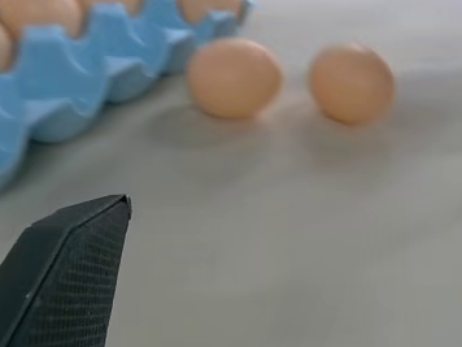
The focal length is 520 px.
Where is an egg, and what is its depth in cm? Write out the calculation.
Location: (235, 76)
Opposite edges: (187, 78), (282, 78)
Apparent span = 282 - 187 = 95 px
Real span ≈ 4.9 cm
Depth = focal length * real span / apparent span = 520 * 4.9 / 95 = 26.8 cm
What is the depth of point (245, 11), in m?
0.315
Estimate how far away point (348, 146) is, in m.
0.282
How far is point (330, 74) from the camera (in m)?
0.269
